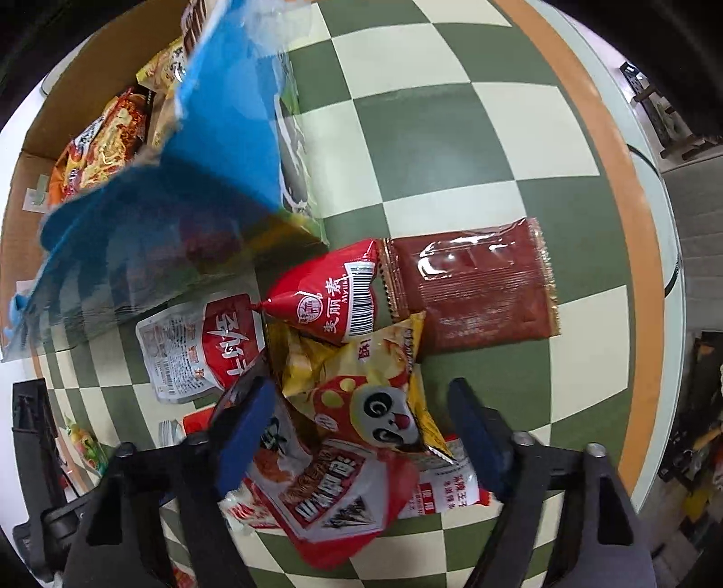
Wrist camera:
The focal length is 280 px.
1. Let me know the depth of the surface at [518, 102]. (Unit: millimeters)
130 millimetres
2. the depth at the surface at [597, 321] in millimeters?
134 millimetres
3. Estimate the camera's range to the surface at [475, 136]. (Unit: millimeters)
138 millimetres
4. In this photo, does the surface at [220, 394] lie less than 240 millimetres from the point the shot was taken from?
yep
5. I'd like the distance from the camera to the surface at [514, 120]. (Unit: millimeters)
132 millimetres
